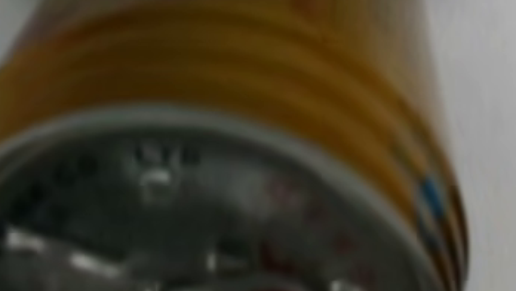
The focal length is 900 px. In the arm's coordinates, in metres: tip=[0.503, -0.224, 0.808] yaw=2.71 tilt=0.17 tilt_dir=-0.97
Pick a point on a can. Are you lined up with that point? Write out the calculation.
Can: at (199, 175)
Spot straight below the gripper: (248, 245)
Gap right in the image ≈ -0.003 m
Gap up in the image ≈ 0.025 m
Image right, in the arm's axes = (cos(yaw), sin(yaw)) = (cos(2.71), sin(2.71)) = (-0.908, 0.418)
Image up, in the arm's axes = (-sin(yaw), cos(yaw)) = (-0.418, -0.908)
Move = gap right × image right + gap up × image up = -0.003 × (-0.908, 0.418) + 0.025 × (-0.418, -0.908) = (-0.008, -0.024) m
Target = tip + move = (0.503, -0.224) + (-0.008, -0.024) = (0.495, -0.248) m
Length of the move = √((-0.008)² + (-0.024)²) = 0.025 m
Lined up (within 0.02 m)? 0.025 ≥ 0.02, so no
